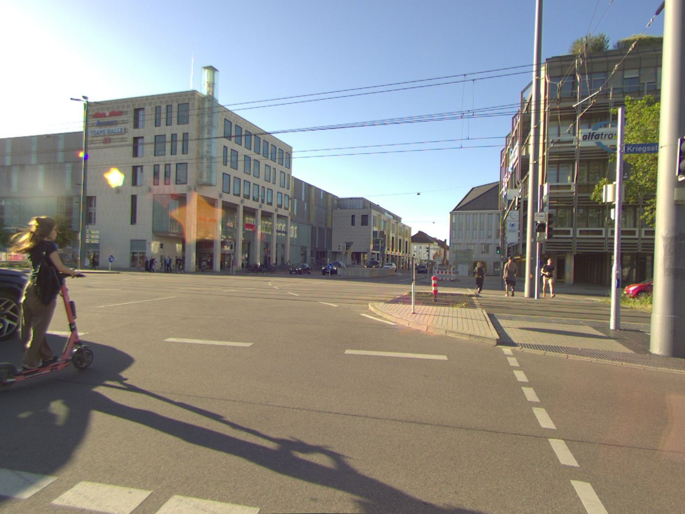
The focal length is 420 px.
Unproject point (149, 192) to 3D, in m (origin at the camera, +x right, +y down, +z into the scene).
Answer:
(-24.12, -7.65, 51.47)

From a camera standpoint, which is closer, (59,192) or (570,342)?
(570,342)

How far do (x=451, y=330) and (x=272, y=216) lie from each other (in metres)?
63.5

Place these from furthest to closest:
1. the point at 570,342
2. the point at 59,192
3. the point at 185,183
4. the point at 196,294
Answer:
the point at 59,192
the point at 185,183
the point at 196,294
the point at 570,342

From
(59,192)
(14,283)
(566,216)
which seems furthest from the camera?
(59,192)

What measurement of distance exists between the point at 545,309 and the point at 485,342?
5.71 m

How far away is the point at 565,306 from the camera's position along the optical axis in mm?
12993

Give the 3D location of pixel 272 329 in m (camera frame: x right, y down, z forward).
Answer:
(-1.29, 1.28, 7.65)

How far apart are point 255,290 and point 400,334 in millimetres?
8466

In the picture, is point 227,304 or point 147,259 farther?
point 147,259

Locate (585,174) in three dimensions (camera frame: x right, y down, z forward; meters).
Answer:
(22.59, -7.36, 40.77)

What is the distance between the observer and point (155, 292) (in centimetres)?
1294

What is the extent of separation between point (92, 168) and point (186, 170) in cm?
1449

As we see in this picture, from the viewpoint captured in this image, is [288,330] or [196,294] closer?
[288,330]

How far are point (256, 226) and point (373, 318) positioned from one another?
57.5 meters

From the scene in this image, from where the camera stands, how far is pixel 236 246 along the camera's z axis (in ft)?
195

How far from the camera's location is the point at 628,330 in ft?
27.9

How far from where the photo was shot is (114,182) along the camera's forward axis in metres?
52.8

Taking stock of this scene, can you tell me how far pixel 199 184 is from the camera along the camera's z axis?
51.6 metres

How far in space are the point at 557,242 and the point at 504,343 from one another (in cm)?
3764

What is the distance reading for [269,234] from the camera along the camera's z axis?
227 ft

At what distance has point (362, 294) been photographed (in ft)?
48.1

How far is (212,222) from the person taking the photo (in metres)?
54.7
